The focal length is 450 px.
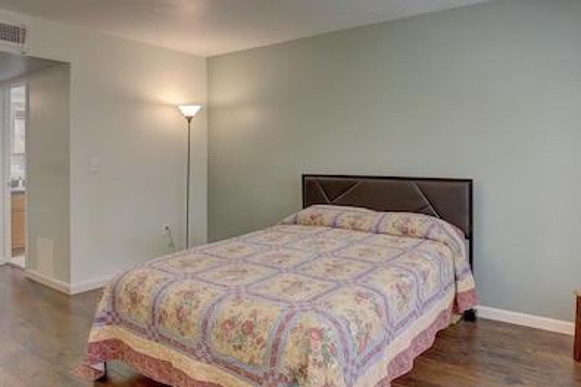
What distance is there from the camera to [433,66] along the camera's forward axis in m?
3.55

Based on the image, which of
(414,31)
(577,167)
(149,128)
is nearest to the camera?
(577,167)

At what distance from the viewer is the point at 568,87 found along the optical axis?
300cm

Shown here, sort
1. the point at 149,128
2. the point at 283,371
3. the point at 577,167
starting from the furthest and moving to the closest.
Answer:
the point at 149,128 → the point at 577,167 → the point at 283,371

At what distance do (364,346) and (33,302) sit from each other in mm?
3140

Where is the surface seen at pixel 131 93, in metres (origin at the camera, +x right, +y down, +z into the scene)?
(-1.59, -1.02, 4.43)

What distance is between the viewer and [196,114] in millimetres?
5015

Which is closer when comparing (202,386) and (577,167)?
(202,386)

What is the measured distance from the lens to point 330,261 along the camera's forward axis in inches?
106

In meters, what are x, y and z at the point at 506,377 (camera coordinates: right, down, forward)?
(1.21, 1.02, 2.59)

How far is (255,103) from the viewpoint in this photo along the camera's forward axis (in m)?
4.75

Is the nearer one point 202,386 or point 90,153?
point 202,386

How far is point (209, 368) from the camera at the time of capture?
2075 mm

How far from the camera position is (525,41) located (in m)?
3.13

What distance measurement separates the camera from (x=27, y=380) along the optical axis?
2594mm

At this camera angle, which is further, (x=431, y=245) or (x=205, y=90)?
(x=205, y=90)

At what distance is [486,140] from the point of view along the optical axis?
3.37 metres

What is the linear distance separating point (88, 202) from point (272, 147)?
6.01 ft

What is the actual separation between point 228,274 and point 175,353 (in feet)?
1.49

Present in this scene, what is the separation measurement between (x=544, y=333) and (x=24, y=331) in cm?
364

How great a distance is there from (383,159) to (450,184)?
0.67 meters

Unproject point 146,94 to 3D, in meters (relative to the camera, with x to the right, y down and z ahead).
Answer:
(-1.49, -1.03, 4.55)

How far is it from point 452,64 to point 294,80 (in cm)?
158
